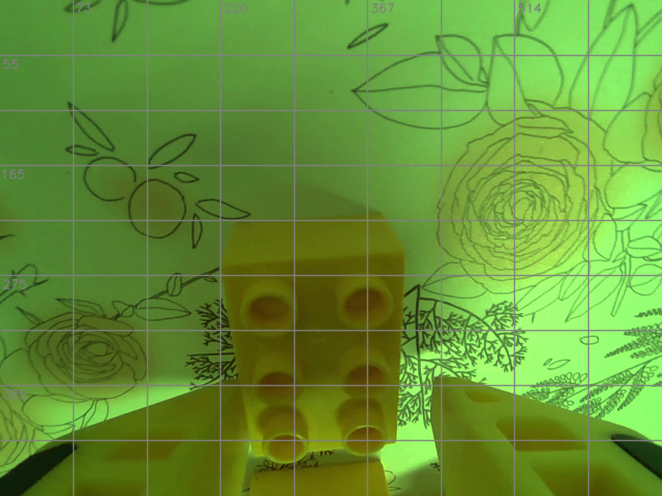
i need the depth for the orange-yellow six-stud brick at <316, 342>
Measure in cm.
7.6
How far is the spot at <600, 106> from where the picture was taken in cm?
8.1
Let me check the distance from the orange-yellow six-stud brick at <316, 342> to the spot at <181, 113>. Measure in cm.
5.0
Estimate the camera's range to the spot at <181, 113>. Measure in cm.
7.4
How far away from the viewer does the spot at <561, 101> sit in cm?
7.9
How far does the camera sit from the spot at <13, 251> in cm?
8.2
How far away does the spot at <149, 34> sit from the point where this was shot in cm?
6.8
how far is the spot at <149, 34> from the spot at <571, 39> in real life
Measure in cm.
7.7
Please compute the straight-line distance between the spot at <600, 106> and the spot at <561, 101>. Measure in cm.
0.9
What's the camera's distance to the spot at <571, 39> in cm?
7.5
